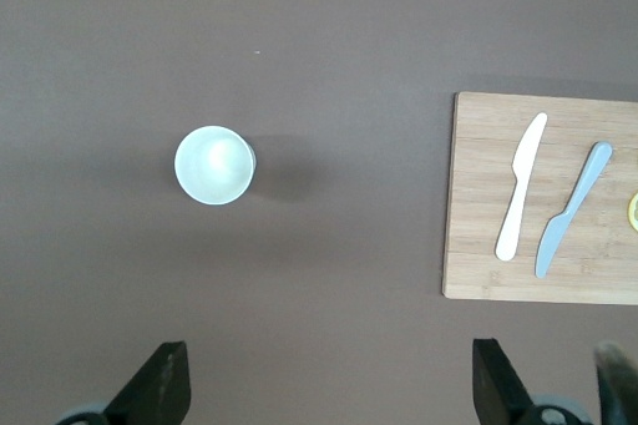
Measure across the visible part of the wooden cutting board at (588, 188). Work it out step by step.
Physical size ≈ 23.7 cm
Edges: (582, 302), (594, 99)
Apparent size = √((594 - 582)² + (302 - 99)²) = 203 px
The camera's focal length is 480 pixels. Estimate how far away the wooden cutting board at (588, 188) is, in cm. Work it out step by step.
Distance = focal length · physical size / apparent size = 480 · 23.7 / 203 = 56.0 cm
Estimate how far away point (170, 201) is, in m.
0.55
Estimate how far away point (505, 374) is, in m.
0.12
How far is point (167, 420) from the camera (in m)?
0.13
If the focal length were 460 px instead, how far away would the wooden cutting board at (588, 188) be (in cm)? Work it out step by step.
Distance = focal length · physical size / apparent size = 460 · 23.7 / 203 = 53.7 cm
